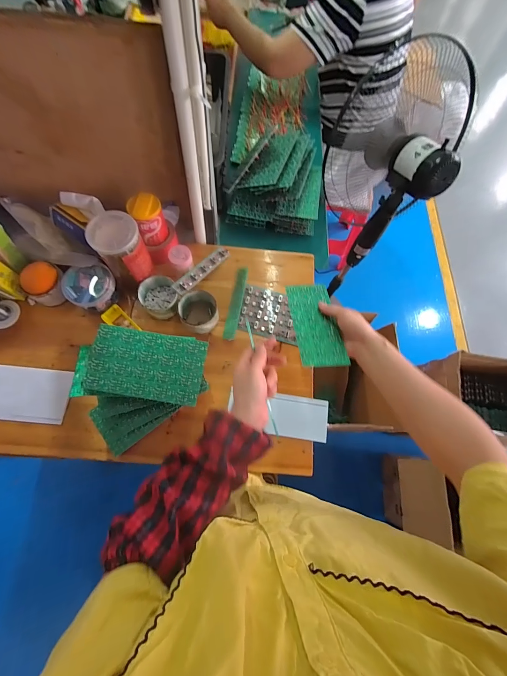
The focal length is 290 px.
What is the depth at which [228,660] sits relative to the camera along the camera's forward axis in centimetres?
16.8

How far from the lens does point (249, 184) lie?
660mm

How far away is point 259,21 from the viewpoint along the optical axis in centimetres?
100.1

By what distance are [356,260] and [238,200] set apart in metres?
0.46

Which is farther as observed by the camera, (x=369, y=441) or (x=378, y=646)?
(x=369, y=441)

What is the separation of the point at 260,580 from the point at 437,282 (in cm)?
183.5

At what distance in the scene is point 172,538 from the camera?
294mm

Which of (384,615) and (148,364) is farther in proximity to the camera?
(148,364)

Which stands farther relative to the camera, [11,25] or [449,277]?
[449,277]

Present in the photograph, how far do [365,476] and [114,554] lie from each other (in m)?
1.33

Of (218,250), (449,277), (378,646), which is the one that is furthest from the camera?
(449,277)

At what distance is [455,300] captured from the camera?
5.270 feet

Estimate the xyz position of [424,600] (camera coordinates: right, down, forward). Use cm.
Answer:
(11.7, 18.0, 19.6)

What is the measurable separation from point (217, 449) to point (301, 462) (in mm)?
294

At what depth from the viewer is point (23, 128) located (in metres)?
0.50

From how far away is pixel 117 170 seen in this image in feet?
1.98

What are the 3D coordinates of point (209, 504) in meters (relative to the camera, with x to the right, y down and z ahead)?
(-0.049, 0.184, 0.318)

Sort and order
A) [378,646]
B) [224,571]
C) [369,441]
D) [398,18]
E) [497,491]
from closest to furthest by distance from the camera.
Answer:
[378,646]
[224,571]
[497,491]
[398,18]
[369,441]

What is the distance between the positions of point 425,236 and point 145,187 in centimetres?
165.5

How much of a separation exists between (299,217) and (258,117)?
1.353 ft

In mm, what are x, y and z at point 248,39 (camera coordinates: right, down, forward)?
(-14, -860, 827)

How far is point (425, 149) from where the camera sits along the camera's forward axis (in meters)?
0.65

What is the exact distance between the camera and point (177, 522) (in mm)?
300
